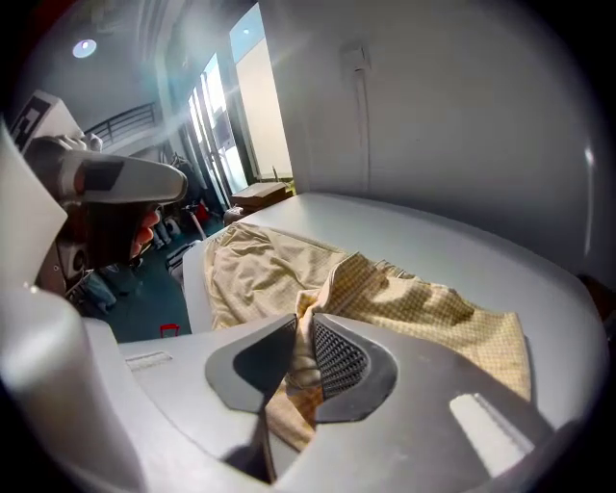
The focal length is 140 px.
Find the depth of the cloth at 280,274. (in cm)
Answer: 24.4 cm or so.
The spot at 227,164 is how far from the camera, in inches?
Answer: Estimated at 63.9 in.
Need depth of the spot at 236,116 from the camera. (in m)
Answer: Its depth is about 1.089 m.
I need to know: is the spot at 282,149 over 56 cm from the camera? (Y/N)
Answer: Y
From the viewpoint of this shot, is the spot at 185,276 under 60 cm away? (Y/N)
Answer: Y
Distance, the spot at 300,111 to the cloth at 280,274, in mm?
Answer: Looks like 669 mm.
